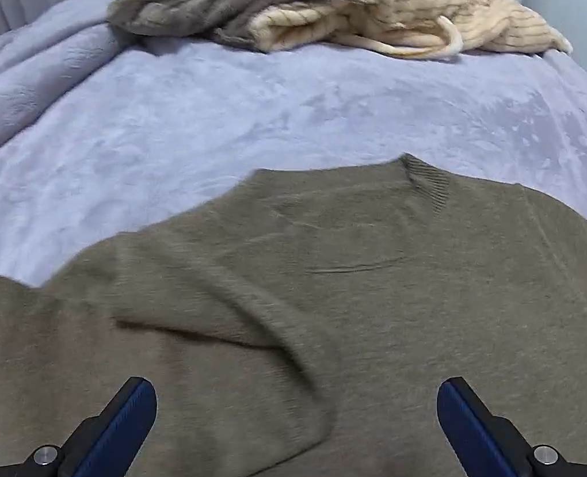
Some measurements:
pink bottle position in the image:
Not in this picture
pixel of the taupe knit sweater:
(351, 301)
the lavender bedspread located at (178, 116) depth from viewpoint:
32.4 cm
